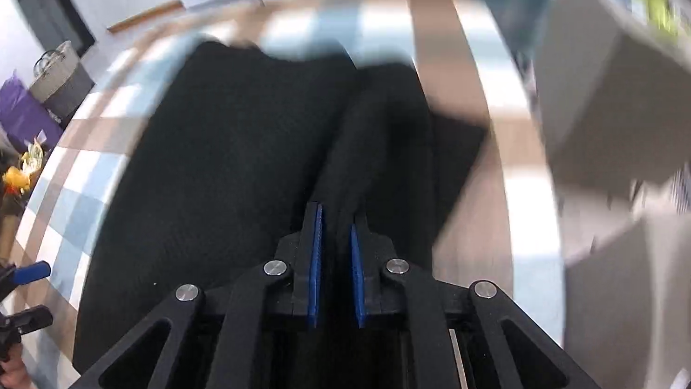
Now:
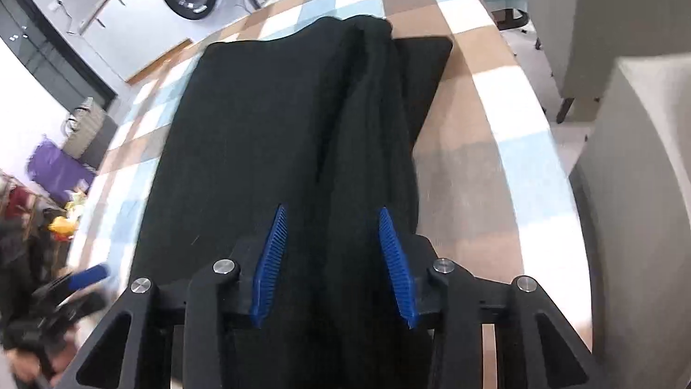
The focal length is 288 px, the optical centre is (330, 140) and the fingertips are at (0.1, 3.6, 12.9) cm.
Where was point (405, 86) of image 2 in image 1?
[435, 172]
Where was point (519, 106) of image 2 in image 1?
[542, 224]
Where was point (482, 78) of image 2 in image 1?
[513, 182]
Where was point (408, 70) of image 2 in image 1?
[439, 154]
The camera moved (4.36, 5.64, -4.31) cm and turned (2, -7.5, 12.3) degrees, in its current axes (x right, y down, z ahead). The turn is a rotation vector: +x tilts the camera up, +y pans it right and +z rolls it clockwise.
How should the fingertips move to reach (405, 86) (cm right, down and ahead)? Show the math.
Same point in image 1: (435, 172)
Lens distortion: small
Without the rotation = (435, 172) rotated by (-2, 7.5, -12.3) degrees = (486, 156)
Shift in x = 486 - 405 = 81 px
Pixels from centre = 486 - 330 = 156 px
Depth = (focal length * move right - pixels from centre * move ahead) / shift = (288 * 4.36 - 156 * (-4.31)) / 81 = (1255.68 - (-672.36)) / 81 = 1928.04 / 81 = 23.8 cm
Right of the camera ~ 6.4 cm
Down from the camera ~ -4.6 cm
Offset = (right, down, depth) - fingertips = (6.4, -4.6, 23.8) - (0.1, 3.6, 12.9) = (6.3, -8.2, 10.9) cm
Between the fingers? no
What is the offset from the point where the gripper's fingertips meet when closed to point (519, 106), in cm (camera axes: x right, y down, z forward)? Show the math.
Same point in image 1: (542, 224)
Lens distortion: too large to triangulate
Depth by eye ~ 18.6 cm
Right of the camera ~ 14.5 cm
Down from the camera ~ -2.6 cm
Offset = (right, down, depth) - fingertips = (14.5, -2.6, 18.6) - (0.1, 3.6, 12.9) = (14.4, -6.2, 5.7) cm
Between the fingers? no
